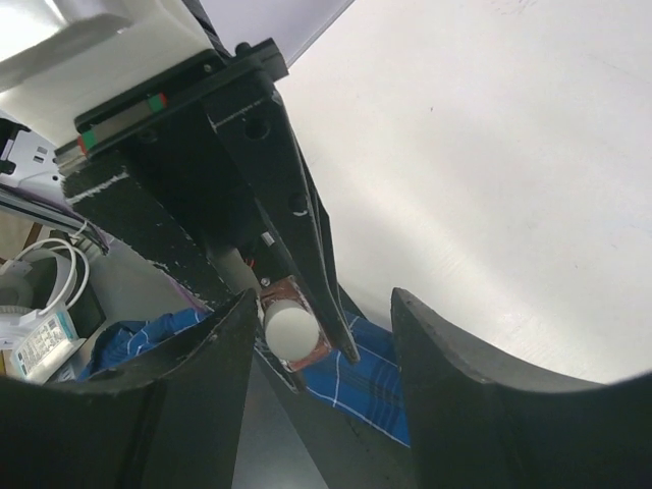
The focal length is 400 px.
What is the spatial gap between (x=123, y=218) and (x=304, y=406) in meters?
0.457

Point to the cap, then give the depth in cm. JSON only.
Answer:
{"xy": [288, 330], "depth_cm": 15.1}

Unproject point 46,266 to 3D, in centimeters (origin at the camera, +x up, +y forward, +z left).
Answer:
(-3.3, 79.5, 56.7)

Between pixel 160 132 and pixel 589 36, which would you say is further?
pixel 589 36

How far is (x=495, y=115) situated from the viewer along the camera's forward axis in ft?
1.763

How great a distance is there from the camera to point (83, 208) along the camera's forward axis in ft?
0.378

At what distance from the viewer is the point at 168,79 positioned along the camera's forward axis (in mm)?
120

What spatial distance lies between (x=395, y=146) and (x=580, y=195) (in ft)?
0.821

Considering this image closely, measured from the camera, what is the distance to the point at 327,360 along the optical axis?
475 millimetres

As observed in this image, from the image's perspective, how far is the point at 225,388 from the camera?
10.5cm

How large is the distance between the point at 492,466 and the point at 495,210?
480 mm

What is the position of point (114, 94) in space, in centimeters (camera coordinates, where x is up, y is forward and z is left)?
(4.7, 11.8, 6.4)

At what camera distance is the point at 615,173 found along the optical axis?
453mm

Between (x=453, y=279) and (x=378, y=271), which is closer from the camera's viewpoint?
(x=453, y=279)

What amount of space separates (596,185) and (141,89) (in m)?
0.502

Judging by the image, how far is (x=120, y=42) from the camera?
0.343ft

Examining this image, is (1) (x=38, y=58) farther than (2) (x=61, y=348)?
No

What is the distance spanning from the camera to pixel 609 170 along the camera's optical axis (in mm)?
456
